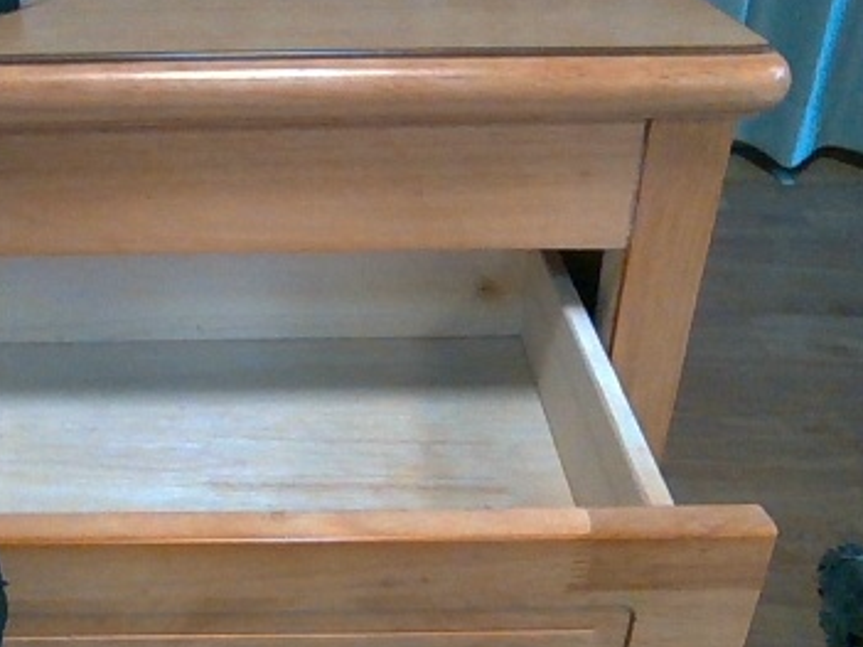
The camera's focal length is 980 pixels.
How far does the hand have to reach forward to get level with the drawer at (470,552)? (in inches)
It's 5.8 inches.
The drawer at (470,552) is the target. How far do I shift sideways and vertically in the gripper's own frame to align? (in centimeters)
Go 3.7 centimeters right and 12.9 centimeters down.
